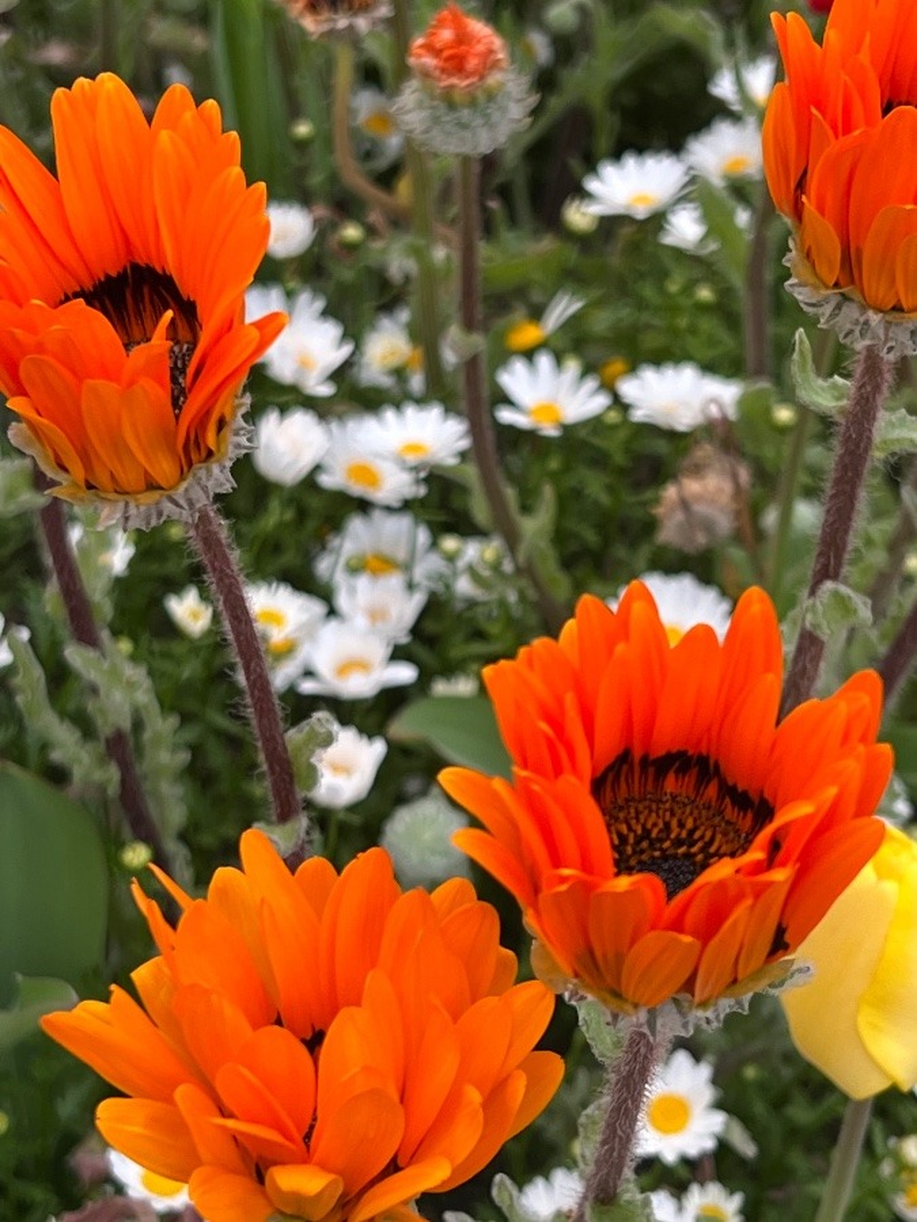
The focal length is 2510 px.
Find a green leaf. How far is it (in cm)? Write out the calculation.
Location: (455, 731)
Endpoints: (401, 710), (508, 756)
Span in pixels = sqrt((508 - 401)^2 + (756 - 710)^2) = 116 px
True span ≈ 2.4 cm
Depth = focal length * true span / span in pixels = 2510 * 2.4 / 116 = 51.9 cm
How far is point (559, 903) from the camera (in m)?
0.33
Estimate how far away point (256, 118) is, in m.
0.64
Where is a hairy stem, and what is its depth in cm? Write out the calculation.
Location: (478, 390)
Endpoints: (462, 158), (552, 630)
Span in pixels = sqrt((552 - 462)^2 + (630 - 158)^2) = 481 px
True span ≈ 10.6 cm
Depth = focal length * true span / span in pixels = 2510 * 10.6 / 481 = 55.3 cm
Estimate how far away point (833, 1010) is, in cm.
41.1
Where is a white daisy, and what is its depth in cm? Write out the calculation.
Location: (382, 549)
Endpoints: (325, 547), (442, 558)
Span in pixels = sqrt((442 - 325)^2 + (558 - 547)^2) = 118 px
True span ≈ 2.8 cm
Depth = focal length * true span / span in pixels = 2510 * 2.8 / 118 = 59.6 cm
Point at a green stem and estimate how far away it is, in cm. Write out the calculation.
Location: (841, 511)
Endpoints: (784, 714), (876, 348)
Span in pixels = sqrt((876 - 784)^2 + (714 - 348)^2) = 377 px
True span ≈ 6.2 cm
Depth = focal length * true span / span in pixels = 2510 * 6.2 / 377 = 41.3 cm
